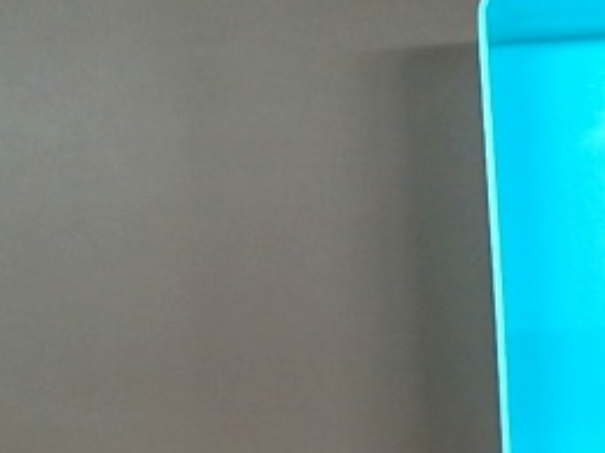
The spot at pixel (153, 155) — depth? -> Around 59 centimetres.
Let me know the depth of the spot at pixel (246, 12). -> Around 59 centimetres.
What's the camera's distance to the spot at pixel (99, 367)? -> Around 60 centimetres.
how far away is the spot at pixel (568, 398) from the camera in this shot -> Around 57 centimetres.
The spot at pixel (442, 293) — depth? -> Around 57 centimetres.
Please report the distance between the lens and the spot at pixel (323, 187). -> Around 58 centimetres.
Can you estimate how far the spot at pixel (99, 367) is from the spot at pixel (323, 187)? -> Around 19 centimetres.
